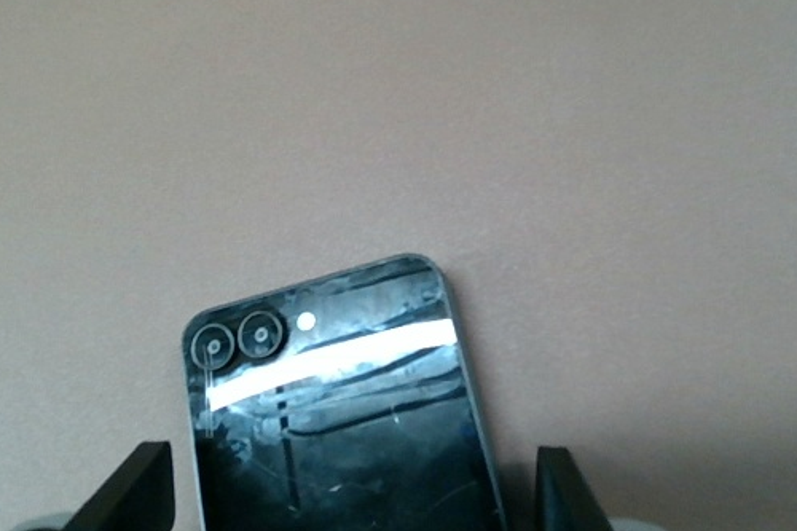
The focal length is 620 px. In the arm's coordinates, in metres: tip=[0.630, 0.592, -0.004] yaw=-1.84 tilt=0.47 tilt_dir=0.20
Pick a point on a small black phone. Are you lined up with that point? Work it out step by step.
Small black phone: at (353, 504)
Where the gripper would land: (360, 461)
Error right in the picture ≈ 0.003 m
Error up in the picture ≈ -0.008 m
Picture right, in the arm's axes = (cos(yaw), sin(yaw)) = (cos(-1.84), sin(-1.84)) = (-0.266, -0.964)
Picture up, in the arm's axes = (-sin(yaw), cos(yaw)) = (0.964, -0.266)
Move = error right × picture right + error up × picture up = 0.003 × (-0.266, -0.964) + (-0.008) × (0.964, -0.266) = (-0.009, -0.001) m
Target = tip + move = (0.630, 0.592) + (-0.009, -0.001) = (0.621, 0.591) m
Length of the move = √((-0.009)² + (-0.001)²) = 0.009 m
Lined up (within 0.02 m)? 0.009 < 0.02, so yes
